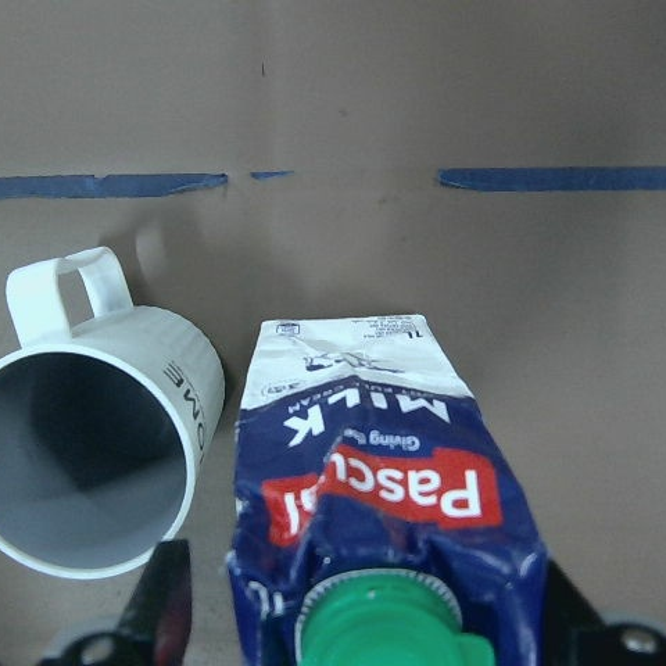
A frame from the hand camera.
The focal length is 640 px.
Operator: Checking: how far is the cup from my camera right now? Spell it out.
Robot: Thirty centimetres.
Operator: In the left-right direction, how far is the cup from the fingers? Spell it out.
Robot: Eleven centimetres to the left.
